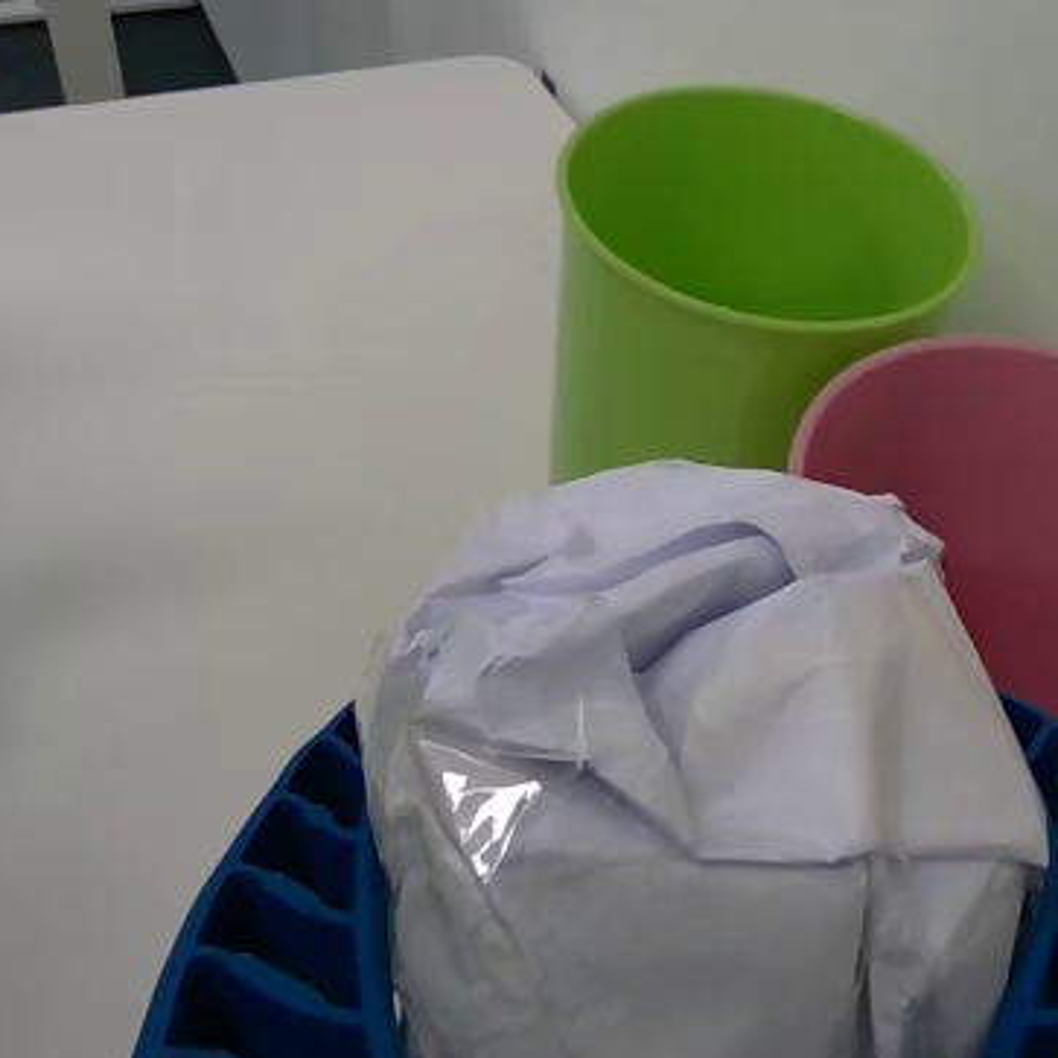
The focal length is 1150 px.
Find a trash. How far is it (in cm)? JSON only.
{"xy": [695, 870], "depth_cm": 8.7}
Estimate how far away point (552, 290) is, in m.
0.728
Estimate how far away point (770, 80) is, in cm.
66.5
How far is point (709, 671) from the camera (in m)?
0.101
